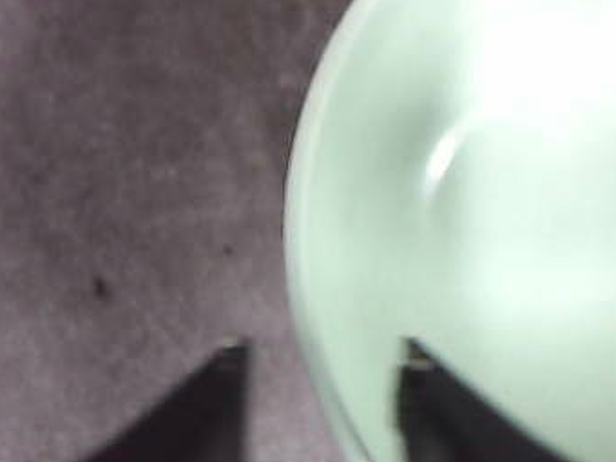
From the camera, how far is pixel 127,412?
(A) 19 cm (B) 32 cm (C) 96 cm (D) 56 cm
A
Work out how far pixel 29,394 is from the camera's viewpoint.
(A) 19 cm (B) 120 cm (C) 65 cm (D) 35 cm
A
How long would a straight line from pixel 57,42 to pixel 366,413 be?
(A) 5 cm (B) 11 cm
B
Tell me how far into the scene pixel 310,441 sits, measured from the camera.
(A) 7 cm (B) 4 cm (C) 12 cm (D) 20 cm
D
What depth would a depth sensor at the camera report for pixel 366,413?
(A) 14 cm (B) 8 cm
A
